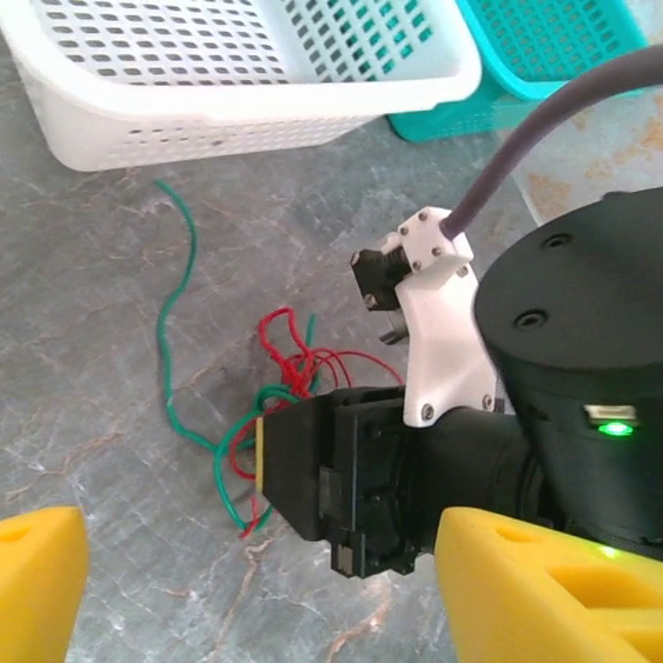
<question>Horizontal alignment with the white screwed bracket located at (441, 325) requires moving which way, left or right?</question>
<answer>right</answer>
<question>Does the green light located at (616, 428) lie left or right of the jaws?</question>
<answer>right</answer>
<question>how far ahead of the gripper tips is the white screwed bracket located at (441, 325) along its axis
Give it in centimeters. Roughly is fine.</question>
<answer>11 cm</answer>
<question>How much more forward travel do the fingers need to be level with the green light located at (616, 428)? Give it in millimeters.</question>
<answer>11 mm</answer>
